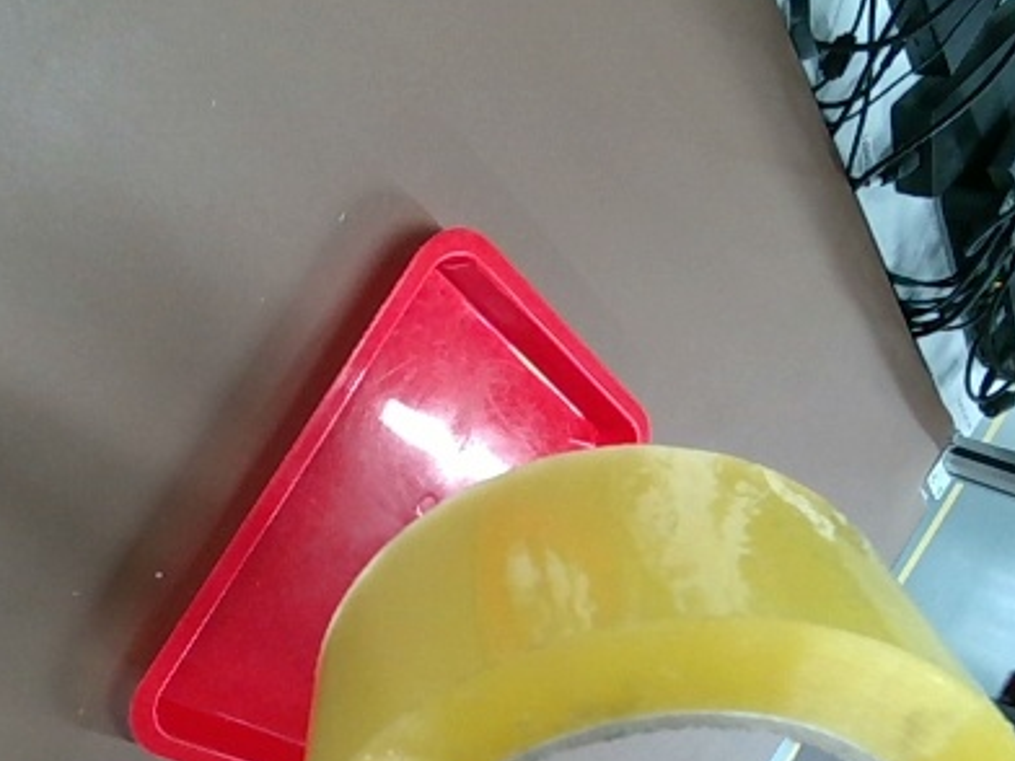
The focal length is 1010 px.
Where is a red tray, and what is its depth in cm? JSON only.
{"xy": [469, 381], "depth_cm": 63.7}
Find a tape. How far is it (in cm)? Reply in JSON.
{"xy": [614, 622], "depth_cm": 11.9}
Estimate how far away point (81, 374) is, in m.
0.48
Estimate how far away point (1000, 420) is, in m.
1.21
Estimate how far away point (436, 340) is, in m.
0.61
